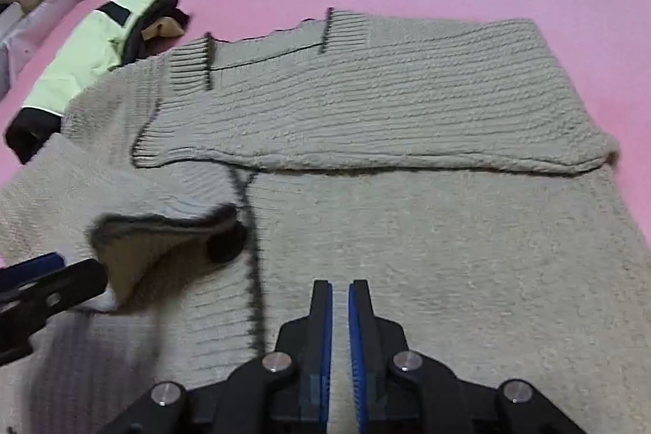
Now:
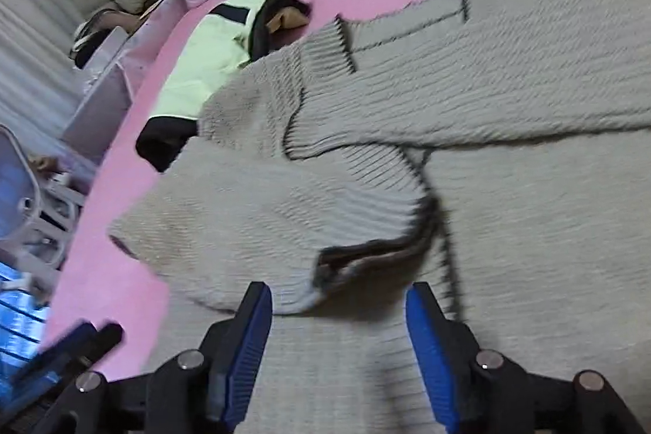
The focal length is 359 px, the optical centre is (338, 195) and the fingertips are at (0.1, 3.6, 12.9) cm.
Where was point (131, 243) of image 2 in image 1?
out of view
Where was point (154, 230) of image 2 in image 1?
[9, 221]
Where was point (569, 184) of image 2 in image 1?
[380, 214]
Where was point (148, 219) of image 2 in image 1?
[5, 210]
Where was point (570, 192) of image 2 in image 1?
[381, 222]
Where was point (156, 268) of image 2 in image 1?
[8, 260]
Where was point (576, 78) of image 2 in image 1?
[409, 118]
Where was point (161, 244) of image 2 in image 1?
[14, 236]
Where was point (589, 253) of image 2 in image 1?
[390, 277]
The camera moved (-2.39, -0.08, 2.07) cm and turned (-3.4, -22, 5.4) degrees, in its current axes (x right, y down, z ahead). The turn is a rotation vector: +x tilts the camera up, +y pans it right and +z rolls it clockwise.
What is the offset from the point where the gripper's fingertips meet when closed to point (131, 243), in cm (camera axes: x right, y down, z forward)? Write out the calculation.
Same point in image 1: out of view, so can't triangulate
Estimated depth ≈ 29.2 cm
Right of the camera ≈ -19.4 cm
Down from the camera ≈ 4.5 cm
Offset = (right, down, depth) − fingertips = (-19.4, 4.5, 29.2) − (0.1, 3.6, 12.9) = (-19.5, 0.9, 16.3) cm
Between the fingers? no
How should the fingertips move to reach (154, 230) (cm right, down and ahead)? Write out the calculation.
Same point in image 1: (9, 221)
Lens distortion: too large to triangulate
Estimated depth ≈ 31.3 cm
Right of the camera ≈ -17.8 cm
Down from the camera ≈ 3.3 cm
Offset = (right, down, depth) − fingertips = (-17.8, 3.3, 31.3) − (0.1, 3.6, 12.9) = (-17.9, -0.3, 18.4) cm
Between the fingers? no
